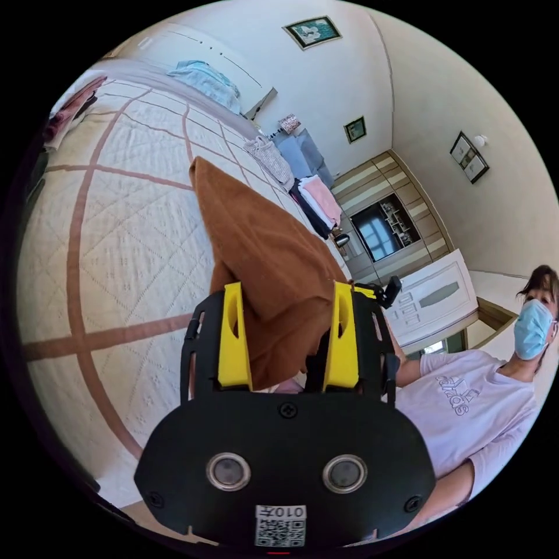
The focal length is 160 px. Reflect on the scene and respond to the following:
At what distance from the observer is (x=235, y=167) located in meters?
0.400

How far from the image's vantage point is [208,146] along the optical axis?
1.079 feet

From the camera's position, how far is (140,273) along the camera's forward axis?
0.387ft

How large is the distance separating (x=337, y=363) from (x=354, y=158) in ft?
15.421

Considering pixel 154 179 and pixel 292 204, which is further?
pixel 292 204

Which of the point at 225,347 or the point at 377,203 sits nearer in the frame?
the point at 225,347

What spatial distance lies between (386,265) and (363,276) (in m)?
0.644

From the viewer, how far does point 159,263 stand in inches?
5.46

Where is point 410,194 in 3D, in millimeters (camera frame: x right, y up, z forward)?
(3171, 2224, 2874)

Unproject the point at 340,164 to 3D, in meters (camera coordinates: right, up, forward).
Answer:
(1.430, 2.923, 3.160)

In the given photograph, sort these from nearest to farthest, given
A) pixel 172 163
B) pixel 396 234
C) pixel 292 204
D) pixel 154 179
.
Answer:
pixel 154 179 → pixel 172 163 → pixel 292 204 → pixel 396 234

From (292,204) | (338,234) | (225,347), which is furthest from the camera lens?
(338,234)

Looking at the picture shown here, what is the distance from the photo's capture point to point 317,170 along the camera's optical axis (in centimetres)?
266.5

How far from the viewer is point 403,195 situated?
9.789 ft

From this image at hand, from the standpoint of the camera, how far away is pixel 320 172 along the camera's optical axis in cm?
280.9

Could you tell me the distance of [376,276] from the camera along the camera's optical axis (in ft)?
11.809

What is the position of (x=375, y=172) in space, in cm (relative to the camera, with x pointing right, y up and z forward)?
(242.9, 292.3, 318.8)

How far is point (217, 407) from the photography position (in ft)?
0.151

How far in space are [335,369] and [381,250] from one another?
437.9 centimetres

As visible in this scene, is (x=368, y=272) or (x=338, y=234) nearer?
(x=338, y=234)

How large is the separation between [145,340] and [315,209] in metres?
0.905

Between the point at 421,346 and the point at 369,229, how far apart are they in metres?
2.976

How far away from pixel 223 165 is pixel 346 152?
3947 millimetres
